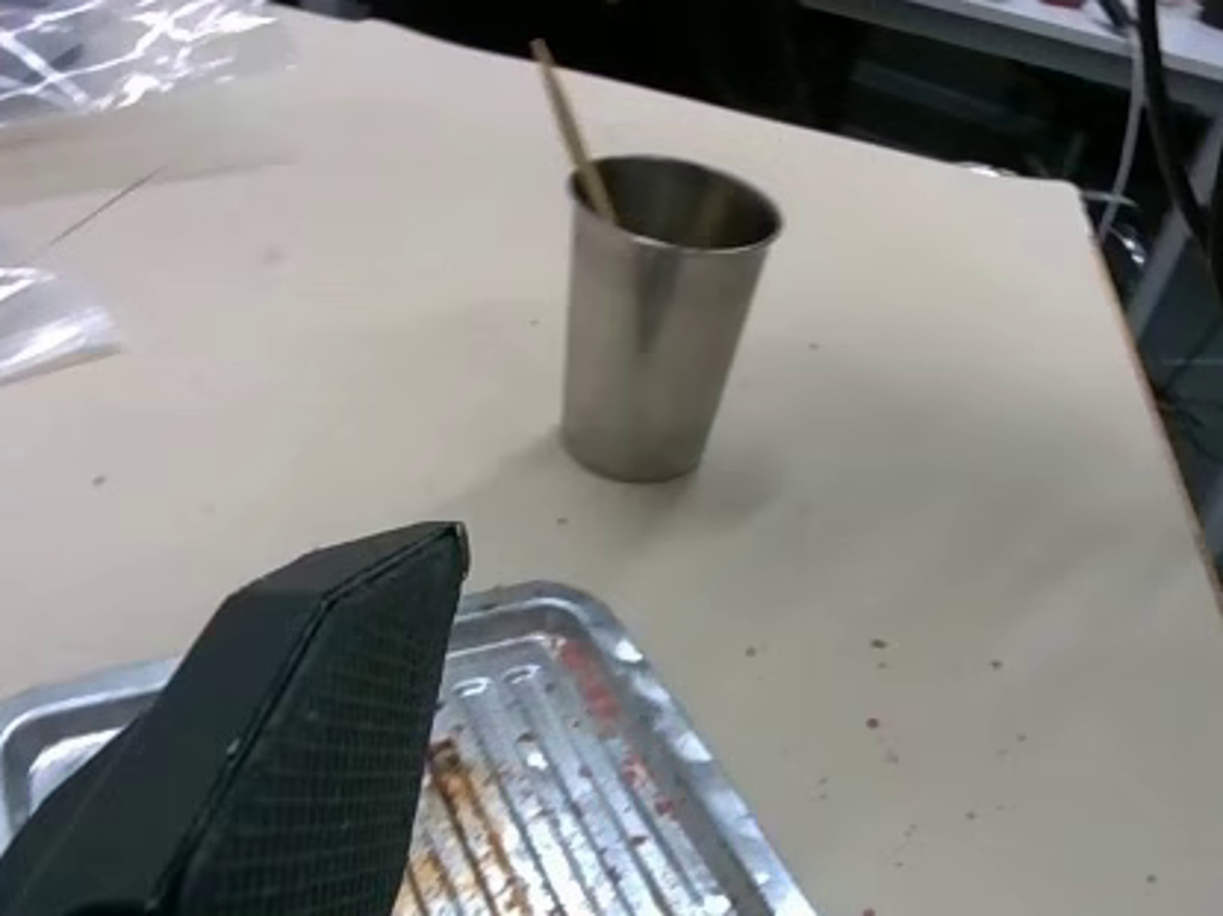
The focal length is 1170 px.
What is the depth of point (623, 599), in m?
0.31
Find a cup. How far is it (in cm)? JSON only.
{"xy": [667, 325], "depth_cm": 33.7}
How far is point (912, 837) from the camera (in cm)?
26.9
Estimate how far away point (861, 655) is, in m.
0.32
